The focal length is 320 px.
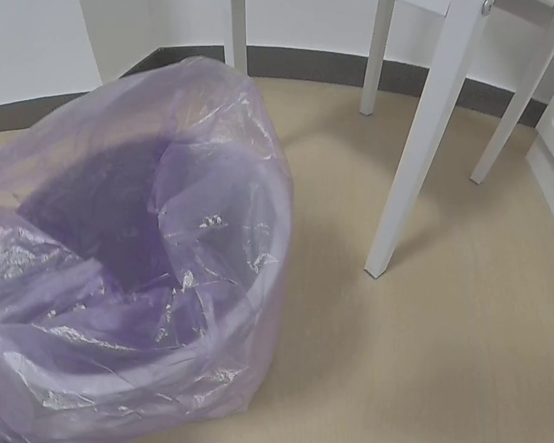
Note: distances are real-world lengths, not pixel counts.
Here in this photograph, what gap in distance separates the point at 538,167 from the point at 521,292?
42.0 centimetres

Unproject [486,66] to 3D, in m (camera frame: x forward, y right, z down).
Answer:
(0.749, 0.552, -0.458)

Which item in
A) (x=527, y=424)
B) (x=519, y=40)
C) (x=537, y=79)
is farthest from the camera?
(x=519, y=40)

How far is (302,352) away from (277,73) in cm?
80.9

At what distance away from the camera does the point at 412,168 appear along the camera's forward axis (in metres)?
0.317

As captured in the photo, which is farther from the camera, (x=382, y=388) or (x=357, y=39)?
(x=357, y=39)

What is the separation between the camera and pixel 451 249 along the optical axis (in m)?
0.495

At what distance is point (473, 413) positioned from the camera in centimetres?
30.6

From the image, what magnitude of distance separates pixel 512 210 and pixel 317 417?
1.898 feet

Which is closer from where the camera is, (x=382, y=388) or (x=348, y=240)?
(x=382, y=388)

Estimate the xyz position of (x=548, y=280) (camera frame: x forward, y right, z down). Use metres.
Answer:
(0.447, 0.489, 0.083)

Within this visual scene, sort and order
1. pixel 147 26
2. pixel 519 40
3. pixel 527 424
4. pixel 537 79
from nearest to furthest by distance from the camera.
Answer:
pixel 527 424 < pixel 537 79 < pixel 519 40 < pixel 147 26

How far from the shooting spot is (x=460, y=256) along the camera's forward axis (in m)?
0.485

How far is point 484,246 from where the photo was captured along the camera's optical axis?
502mm

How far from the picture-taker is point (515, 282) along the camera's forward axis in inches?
17.53

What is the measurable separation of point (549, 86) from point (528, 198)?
1.364 ft

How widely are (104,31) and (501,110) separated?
1072 mm

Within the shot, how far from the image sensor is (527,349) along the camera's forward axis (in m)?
0.360

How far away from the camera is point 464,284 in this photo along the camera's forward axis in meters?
0.445

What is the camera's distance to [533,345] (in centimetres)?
36.4

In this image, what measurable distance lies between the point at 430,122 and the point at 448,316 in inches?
11.28

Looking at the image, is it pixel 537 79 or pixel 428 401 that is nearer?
pixel 428 401

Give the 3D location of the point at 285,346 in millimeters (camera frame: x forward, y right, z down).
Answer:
(389, 9, 159)
